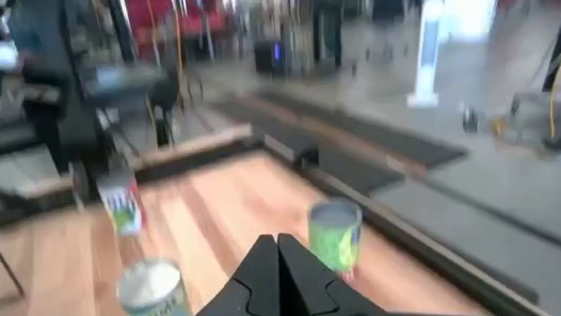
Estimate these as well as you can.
1. In the camera's image, would moving the teal can at [150, 286] straight to the right head it toward the green-labelled can at [335, 216]?
yes
2. To make the teal can at [150, 286]'s bounding box enclose the green-labelled can at [335, 216] as well, do you extend it on the right or left side?
right
